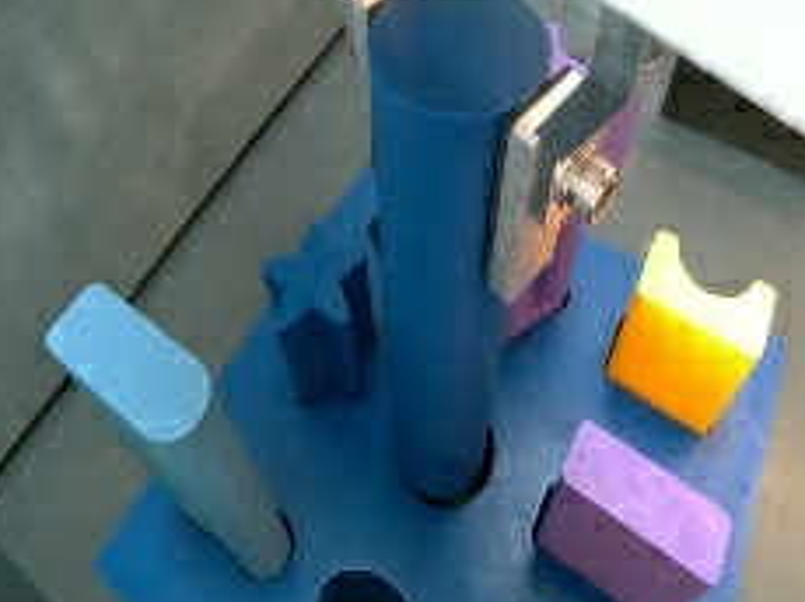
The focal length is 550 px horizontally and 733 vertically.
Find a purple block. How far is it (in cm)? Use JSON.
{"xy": [614, 519], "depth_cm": 17.9}
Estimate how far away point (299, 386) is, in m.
0.242
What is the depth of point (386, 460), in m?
0.243
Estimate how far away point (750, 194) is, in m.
0.371
